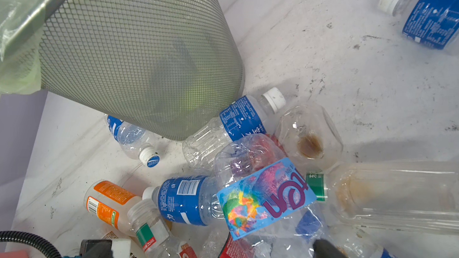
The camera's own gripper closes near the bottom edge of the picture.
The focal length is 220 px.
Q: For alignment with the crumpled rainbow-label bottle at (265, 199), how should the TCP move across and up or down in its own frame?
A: Right by 0.057 metres / down by 0.067 metres
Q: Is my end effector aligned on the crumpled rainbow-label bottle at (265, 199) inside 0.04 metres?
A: No
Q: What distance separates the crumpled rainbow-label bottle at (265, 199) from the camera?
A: 0.213 metres
